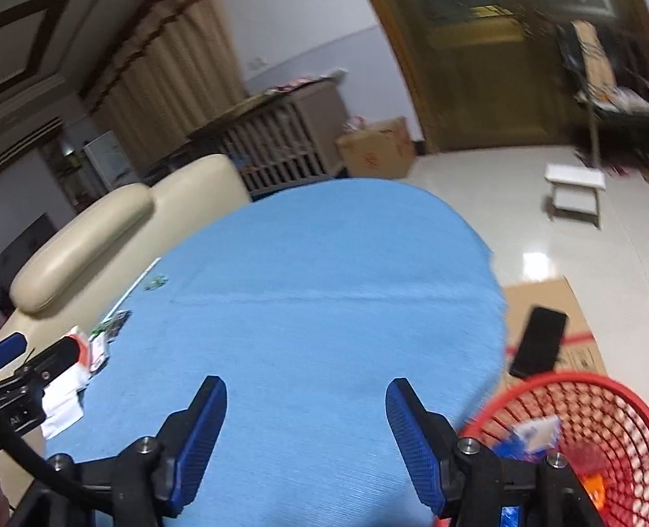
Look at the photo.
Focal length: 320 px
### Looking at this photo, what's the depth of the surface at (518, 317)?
about 0.46 metres

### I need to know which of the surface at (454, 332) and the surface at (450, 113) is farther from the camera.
the surface at (450, 113)

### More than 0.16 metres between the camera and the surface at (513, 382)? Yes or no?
yes

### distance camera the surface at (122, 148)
about 3.79 metres

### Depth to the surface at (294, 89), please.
about 1.94 metres

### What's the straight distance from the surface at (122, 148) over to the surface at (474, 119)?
about 4.40 metres

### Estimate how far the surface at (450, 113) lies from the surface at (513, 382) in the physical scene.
about 2.36 metres

